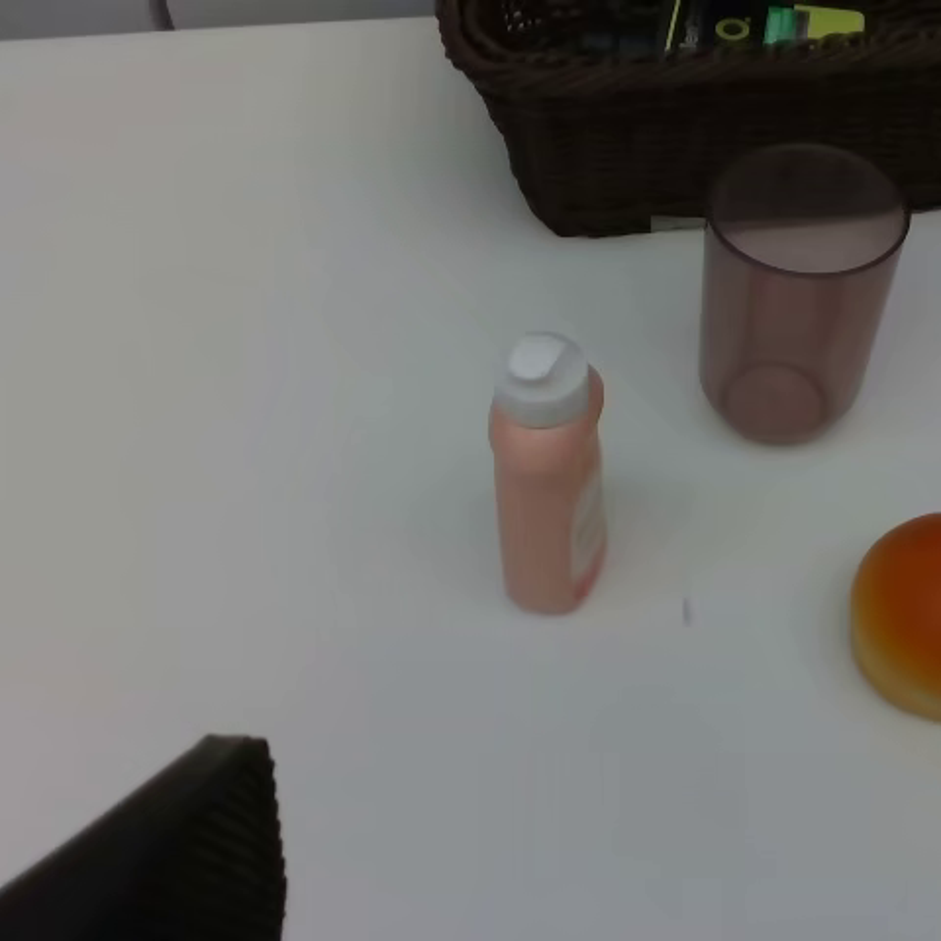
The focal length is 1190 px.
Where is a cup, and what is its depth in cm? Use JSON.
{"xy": [808, 224], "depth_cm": 41.0}
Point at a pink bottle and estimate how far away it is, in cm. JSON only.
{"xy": [547, 400], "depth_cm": 33.2}
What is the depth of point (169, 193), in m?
0.540
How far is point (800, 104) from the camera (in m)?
0.477
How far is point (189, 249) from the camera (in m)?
0.519
